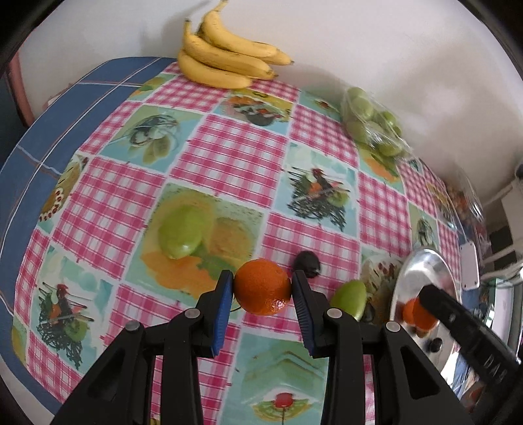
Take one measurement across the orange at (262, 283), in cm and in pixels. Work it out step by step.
True span ≈ 3.4 cm
Endpoints: (262, 258), (262, 315)
Span in pixels = 315 - 258 = 57 px
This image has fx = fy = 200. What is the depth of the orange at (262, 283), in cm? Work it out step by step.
Distance = focal length × true span / span in pixels = 200 × 3.4 / 57 = 11.9 cm
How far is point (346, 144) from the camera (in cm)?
30.7
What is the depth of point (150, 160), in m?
0.206
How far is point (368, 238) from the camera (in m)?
0.239
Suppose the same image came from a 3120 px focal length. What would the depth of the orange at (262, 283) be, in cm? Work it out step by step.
Distance = focal length × true span / span in pixels = 3120 × 3.4 / 57 = 186.1 cm
